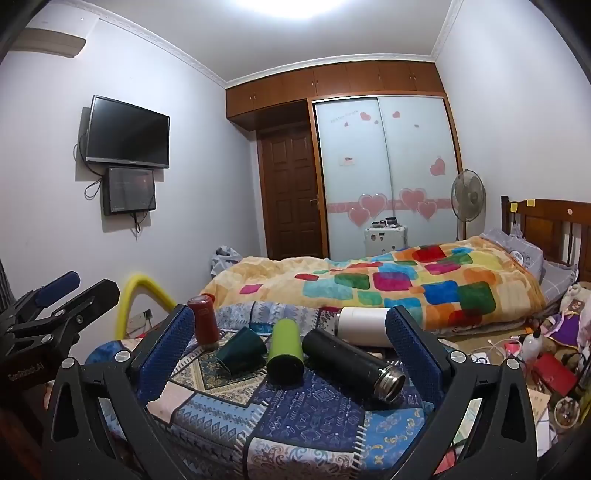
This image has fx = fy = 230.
Prompt: Determine the distance from point (353, 152) to point (371, 285). [m] Answer in JSON.
Response: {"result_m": 1.7}

Prompt: What's the depth of point (371, 285) in this frame? [m] Answer in JSON.
Response: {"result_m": 0.8}

Prompt: What distance is point (142, 281) from the camera at? [m] Answer in JSON.
Response: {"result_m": 1.3}

Prompt: Roughly how far is point (256, 219) from point (447, 213) in the actual scene? [m] Answer in JSON.
Response: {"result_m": 2.4}

Prompt: Measure the straight-line distance from point (218, 237) to point (142, 281). [m] Answer in JSON.
Response: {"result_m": 1.1}

